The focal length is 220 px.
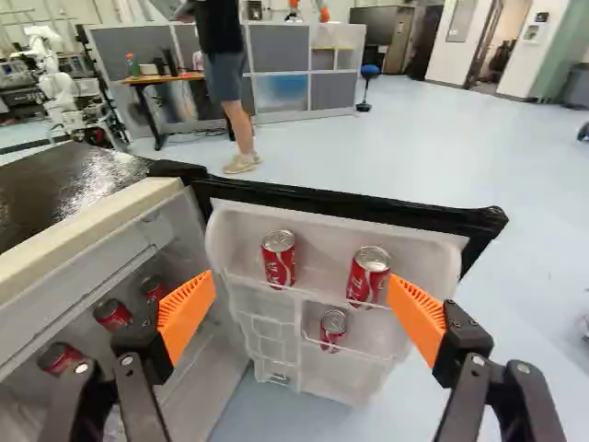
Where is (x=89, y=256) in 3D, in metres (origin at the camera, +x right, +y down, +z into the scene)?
(-0.336, 0.041, 0.340)

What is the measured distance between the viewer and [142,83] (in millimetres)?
2240

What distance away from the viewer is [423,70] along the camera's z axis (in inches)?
258.72

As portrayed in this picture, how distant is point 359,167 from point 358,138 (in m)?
0.89

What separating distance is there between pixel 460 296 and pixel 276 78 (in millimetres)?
3537

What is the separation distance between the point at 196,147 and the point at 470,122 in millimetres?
4226

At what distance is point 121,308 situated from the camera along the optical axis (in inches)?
20.40

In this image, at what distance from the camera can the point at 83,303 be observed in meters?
0.35

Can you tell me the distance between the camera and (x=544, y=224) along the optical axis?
1.57m

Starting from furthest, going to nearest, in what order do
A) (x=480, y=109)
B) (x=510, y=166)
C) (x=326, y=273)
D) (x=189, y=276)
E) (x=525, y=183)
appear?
(x=480, y=109) → (x=510, y=166) → (x=525, y=183) → (x=189, y=276) → (x=326, y=273)

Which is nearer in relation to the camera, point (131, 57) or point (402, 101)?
point (131, 57)

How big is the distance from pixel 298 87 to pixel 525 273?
355.3cm

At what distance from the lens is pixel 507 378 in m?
0.10

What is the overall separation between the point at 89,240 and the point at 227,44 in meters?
1.90

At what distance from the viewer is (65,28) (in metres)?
4.03

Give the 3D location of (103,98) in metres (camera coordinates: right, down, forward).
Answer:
(-2.068, -1.357, 2.214)

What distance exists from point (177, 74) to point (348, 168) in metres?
2.16

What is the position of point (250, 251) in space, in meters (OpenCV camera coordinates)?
(-0.103, 0.043, 0.430)

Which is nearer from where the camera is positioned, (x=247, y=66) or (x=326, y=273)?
(x=326, y=273)

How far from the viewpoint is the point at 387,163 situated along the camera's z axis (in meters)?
2.37

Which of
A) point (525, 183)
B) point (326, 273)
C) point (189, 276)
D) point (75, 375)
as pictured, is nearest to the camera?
point (75, 375)

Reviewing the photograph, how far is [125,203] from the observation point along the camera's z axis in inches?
11.93

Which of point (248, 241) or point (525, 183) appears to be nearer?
point (248, 241)
